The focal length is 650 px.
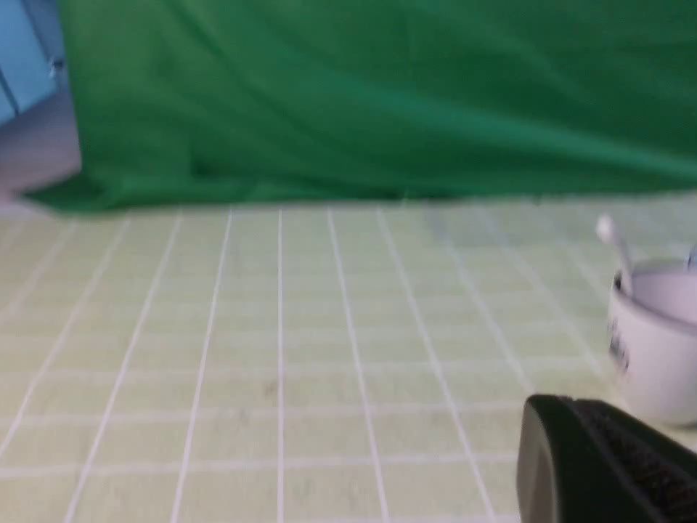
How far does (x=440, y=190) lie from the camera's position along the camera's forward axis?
66.0 cm

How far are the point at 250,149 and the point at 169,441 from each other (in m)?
0.33

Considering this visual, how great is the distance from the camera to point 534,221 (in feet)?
2.22

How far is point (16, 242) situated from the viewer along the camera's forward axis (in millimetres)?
613

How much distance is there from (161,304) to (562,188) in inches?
16.19

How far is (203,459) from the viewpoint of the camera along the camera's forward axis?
13.87 inches

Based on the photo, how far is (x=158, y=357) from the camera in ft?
1.45

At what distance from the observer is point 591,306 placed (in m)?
0.51

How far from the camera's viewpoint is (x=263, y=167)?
631 mm

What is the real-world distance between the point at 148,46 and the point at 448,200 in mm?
322

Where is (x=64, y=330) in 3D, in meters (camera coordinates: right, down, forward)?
(-0.207, 0.051, 0.474)

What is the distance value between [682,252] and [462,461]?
1.176ft

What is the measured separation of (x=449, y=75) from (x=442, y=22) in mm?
47

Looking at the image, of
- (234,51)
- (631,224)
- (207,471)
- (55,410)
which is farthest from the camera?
(631,224)

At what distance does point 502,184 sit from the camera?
66.2 cm

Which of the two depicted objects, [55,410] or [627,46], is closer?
[55,410]

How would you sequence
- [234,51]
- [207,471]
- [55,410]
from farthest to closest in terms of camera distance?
1. [234,51]
2. [55,410]
3. [207,471]

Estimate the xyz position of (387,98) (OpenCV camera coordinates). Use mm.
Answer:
(36, -153, 619)

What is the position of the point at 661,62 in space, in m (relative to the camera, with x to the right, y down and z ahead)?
(0.295, -0.187, 0.635)

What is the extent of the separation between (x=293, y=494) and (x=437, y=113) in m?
0.41

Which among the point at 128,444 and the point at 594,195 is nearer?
the point at 128,444

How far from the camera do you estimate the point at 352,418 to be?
38.6 centimetres
